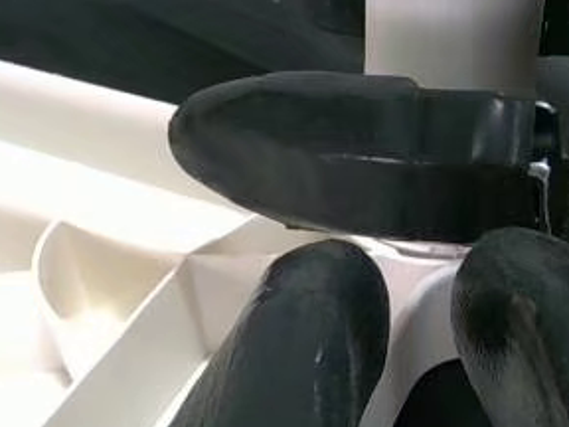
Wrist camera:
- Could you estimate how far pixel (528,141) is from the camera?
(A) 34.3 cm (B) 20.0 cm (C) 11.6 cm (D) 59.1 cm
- (C) 11.6 cm
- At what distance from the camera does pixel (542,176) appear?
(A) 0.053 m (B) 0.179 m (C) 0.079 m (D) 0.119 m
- (D) 0.119 m
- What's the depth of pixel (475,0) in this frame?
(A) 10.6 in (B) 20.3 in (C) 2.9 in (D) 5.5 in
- (D) 5.5 in
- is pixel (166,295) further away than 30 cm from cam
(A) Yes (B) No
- (B) No
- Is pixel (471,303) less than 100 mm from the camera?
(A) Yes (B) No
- (A) Yes
